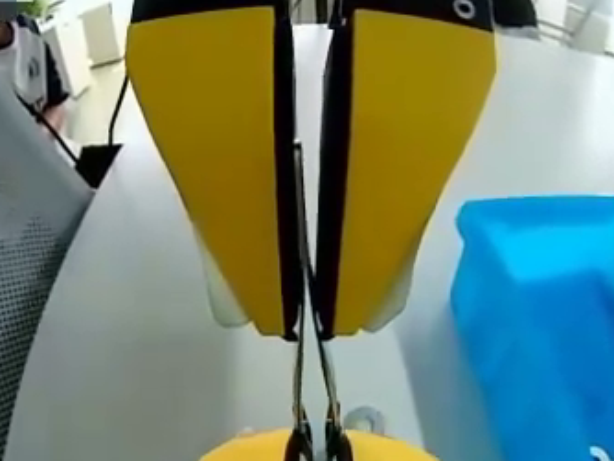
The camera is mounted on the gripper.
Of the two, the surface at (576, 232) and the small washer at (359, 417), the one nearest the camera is the small washer at (359, 417).
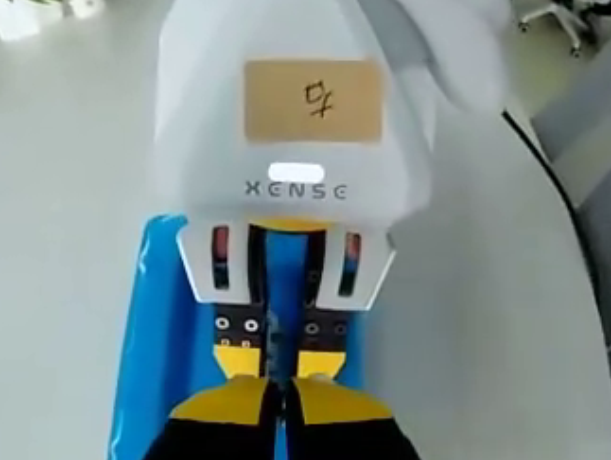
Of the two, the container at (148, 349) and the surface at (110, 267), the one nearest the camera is the container at (148, 349).
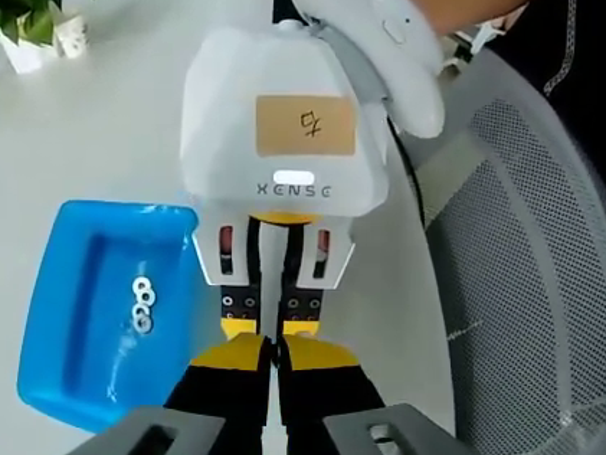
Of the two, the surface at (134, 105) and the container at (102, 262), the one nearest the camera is the container at (102, 262).
